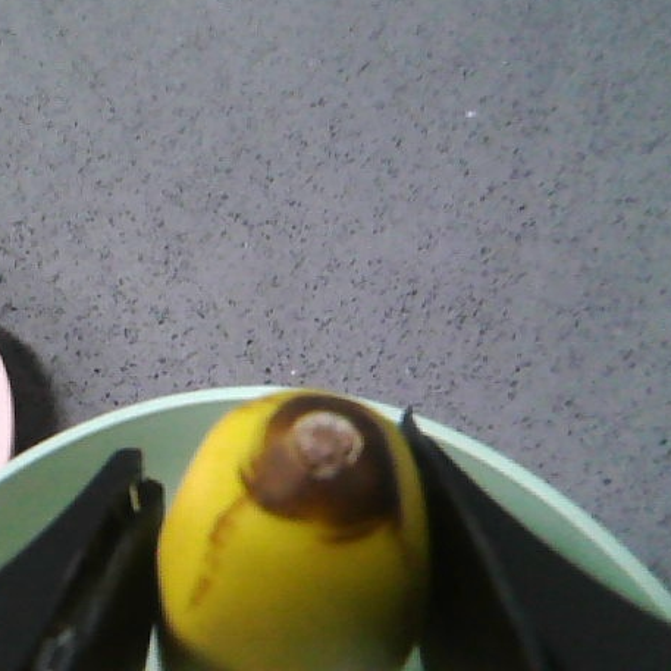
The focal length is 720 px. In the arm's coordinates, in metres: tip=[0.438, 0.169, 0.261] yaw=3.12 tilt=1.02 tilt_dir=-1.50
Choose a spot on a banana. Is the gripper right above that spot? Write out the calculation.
Banana: pixel (288, 598)
Spot straight below the gripper: (279, 500)
Gap right in the picture: about 0.005 m
Gap up in the picture: about -0.023 m
Picture right, in the arm's axes = (cos(yaw), sin(yaw)) = (cos(3.12), sin(3.12)) = (-1.000, 0.022)
Picture up, in the arm's axes = (-sin(yaw), cos(yaw)) = (-0.022, -1.000)
Move = gap right * picture right + gap up * picture up = 0.005 * (-1.000, 0.022) + (-0.023) * (-0.022, -1.000) = (-0.004, 0.023) m
New position = tip + move = (0.438, 0.169) + (-0.004, 0.023) = (0.434, 0.192) m
Length of the move = sqrt((-0.004)^2 + 0.023^2) = 0.023 m
Lined up (within 0.02 m)? 0.023 >= 0.02, so no
